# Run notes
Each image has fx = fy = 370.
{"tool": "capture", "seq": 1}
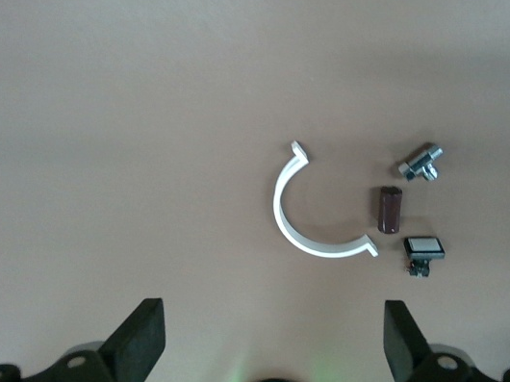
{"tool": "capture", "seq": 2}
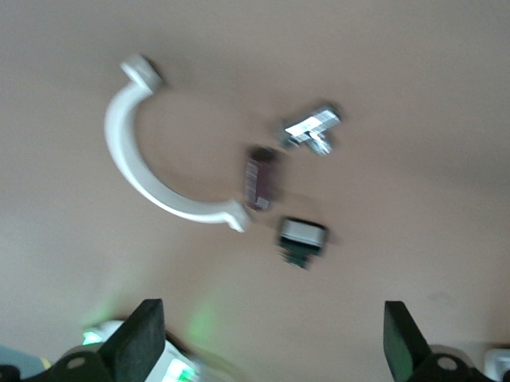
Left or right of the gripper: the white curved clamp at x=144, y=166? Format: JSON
{"result": "left"}
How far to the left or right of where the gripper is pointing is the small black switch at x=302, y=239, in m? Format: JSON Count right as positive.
{"right_m": 0.015}
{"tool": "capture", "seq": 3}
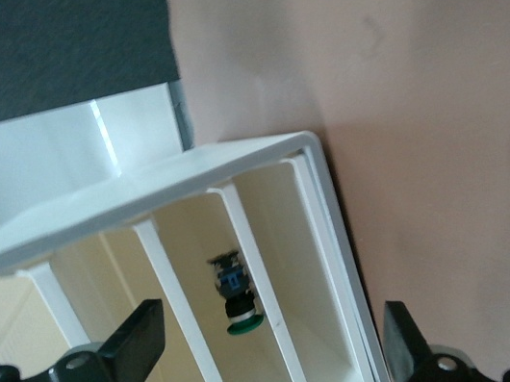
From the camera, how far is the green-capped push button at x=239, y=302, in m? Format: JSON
{"result_m": 0.367}
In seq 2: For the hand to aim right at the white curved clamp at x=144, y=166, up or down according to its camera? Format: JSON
{"result": "up"}
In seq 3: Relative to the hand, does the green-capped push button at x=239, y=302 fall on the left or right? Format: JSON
{"result": "left"}
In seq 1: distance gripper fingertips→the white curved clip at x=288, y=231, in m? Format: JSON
{"result_m": 0.356}
